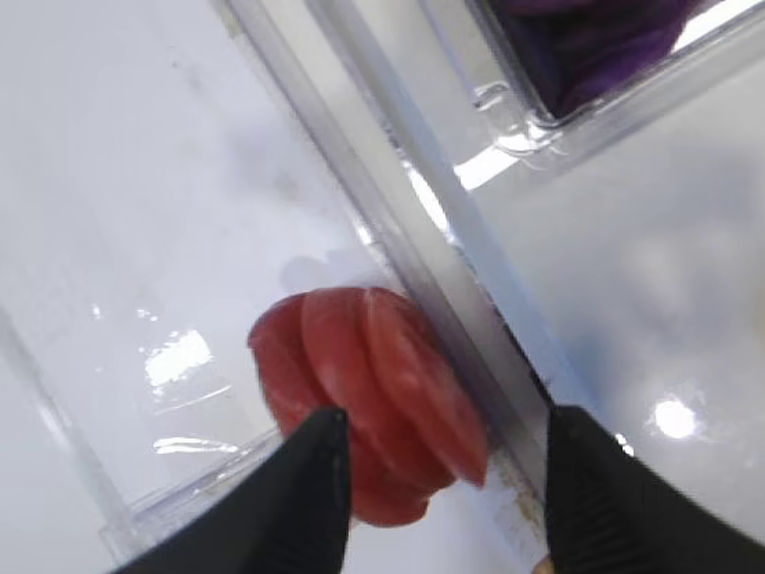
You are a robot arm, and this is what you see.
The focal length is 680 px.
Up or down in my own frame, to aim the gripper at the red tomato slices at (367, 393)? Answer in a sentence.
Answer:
In gripper coordinates, pointing straight at the red tomato slices at (367, 393) requires the gripper to move down.
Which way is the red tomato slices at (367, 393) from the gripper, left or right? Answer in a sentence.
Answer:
With respect to the fingers, the red tomato slices at (367, 393) is located on the left.
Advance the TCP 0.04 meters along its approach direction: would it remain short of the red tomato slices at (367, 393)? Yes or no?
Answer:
Yes
